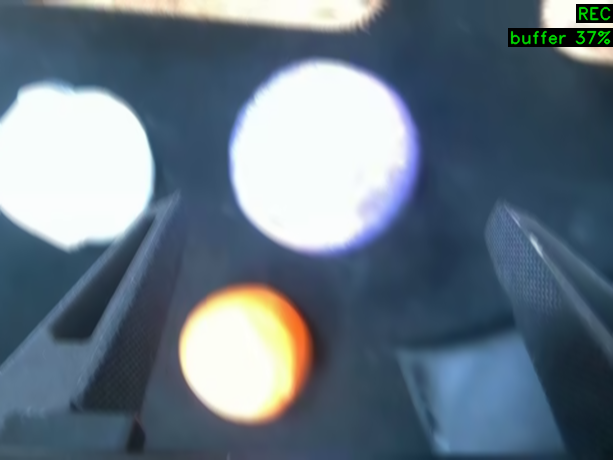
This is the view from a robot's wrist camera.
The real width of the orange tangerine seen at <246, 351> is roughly 8 cm.
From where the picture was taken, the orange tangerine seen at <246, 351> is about 23 cm away.
